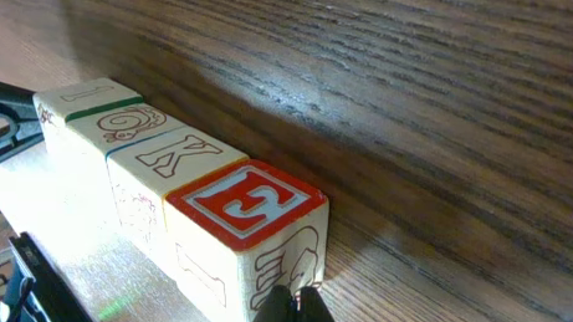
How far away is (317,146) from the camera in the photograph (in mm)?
98

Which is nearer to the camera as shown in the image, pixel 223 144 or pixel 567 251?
pixel 567 251

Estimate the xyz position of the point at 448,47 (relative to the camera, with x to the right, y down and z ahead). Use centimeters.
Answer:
(2.8, -1.9, 6.8)

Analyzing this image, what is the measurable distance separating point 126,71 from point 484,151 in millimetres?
136

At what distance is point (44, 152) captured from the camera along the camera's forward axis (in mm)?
304

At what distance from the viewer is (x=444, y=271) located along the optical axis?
0.085 m

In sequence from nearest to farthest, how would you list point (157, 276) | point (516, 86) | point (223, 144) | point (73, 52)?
point (516, 86), point (223, 144), point (73, 52), point (157, 276)

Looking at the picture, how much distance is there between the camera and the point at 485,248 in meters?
0.076

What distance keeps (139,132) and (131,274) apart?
15.6 centimetres

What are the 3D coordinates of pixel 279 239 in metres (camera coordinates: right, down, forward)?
(-0.002, 0.017, 0.088)

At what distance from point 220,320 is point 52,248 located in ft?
1.308

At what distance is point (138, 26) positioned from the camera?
140 millimetres

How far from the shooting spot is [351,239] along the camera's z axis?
0.101 m

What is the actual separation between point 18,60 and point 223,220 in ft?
0.832

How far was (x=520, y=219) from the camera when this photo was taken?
70mm

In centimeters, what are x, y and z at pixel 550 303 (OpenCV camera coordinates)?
(4.7, 2.6, 7.1)

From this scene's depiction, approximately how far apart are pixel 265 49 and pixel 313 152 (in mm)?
28

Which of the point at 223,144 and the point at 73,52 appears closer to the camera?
the point at 223,144

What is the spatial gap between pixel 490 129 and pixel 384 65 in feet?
0.075

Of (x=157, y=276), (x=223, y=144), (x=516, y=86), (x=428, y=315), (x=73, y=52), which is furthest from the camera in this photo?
(x=157, y=276)

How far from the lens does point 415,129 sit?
78 millimetres

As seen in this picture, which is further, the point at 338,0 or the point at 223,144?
the point at 223,144

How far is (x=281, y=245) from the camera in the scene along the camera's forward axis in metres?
0.089
